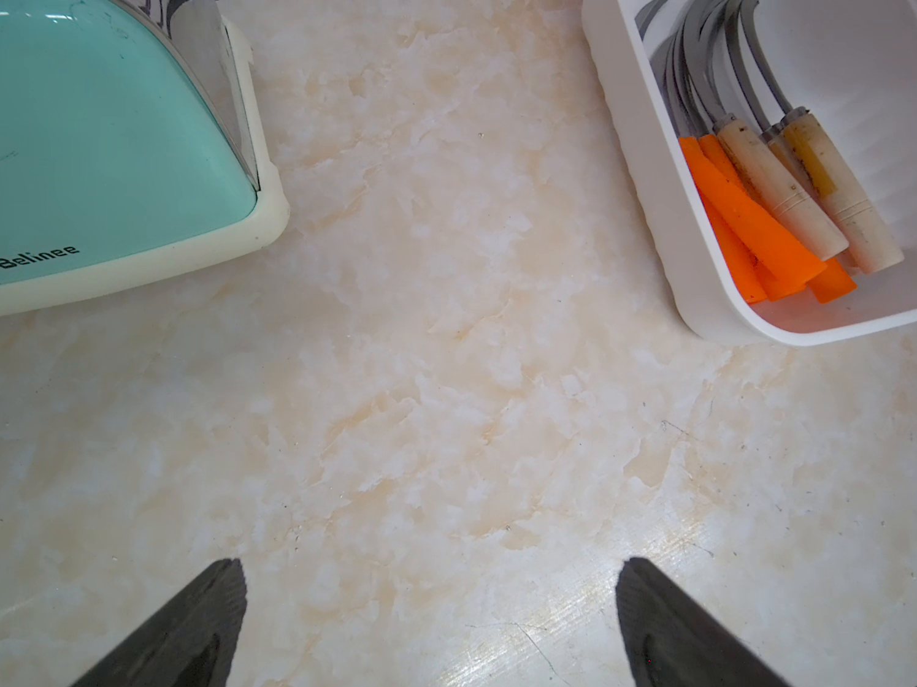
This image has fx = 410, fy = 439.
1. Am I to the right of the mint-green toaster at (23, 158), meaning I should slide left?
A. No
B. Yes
B.
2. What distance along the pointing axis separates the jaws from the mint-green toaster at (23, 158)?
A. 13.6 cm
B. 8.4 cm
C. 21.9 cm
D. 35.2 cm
A.
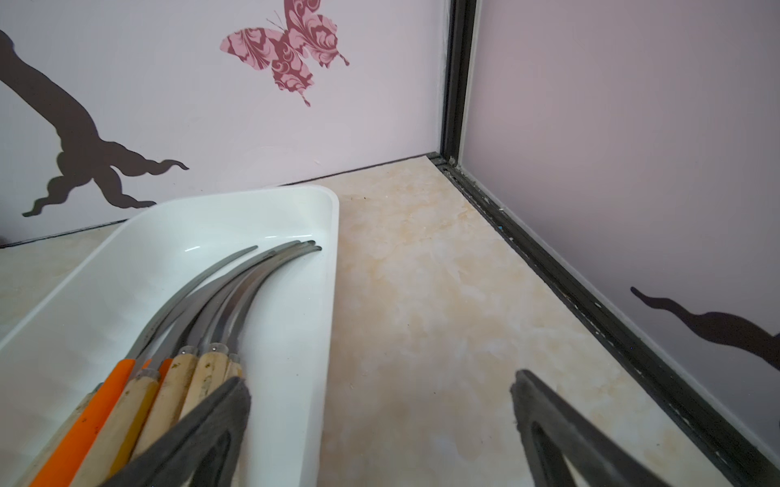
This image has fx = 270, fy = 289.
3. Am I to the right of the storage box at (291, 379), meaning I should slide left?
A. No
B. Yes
B.
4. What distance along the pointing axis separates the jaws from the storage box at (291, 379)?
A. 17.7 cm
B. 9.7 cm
B.
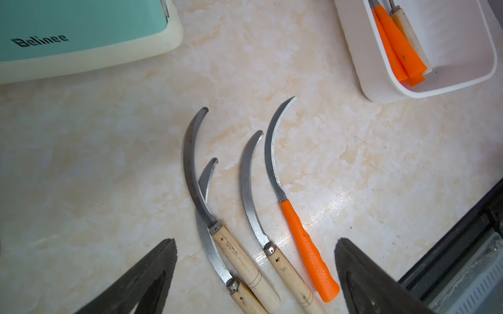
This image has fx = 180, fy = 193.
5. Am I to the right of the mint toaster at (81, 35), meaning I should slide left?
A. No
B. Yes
B.
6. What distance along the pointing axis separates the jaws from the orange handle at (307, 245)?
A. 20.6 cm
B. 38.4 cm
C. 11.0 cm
C.
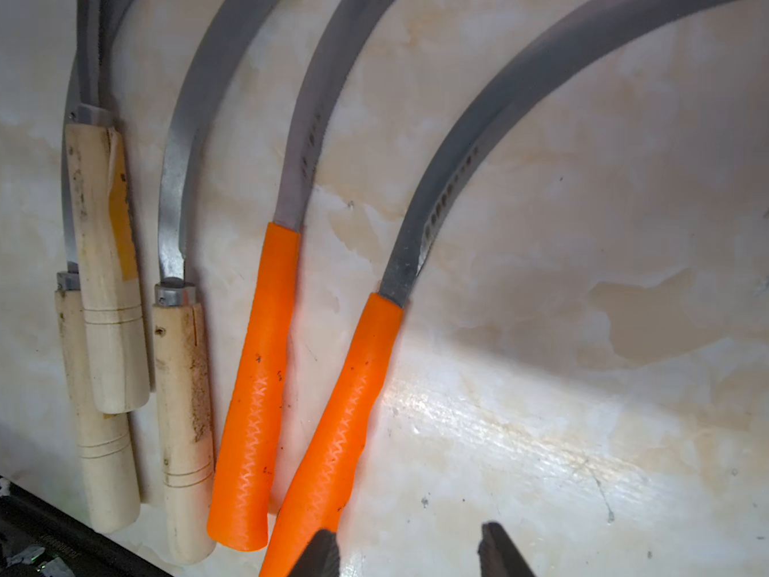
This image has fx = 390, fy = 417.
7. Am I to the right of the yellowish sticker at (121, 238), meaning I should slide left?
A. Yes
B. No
A.
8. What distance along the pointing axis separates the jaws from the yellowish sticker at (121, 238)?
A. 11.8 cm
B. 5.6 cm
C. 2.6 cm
A.
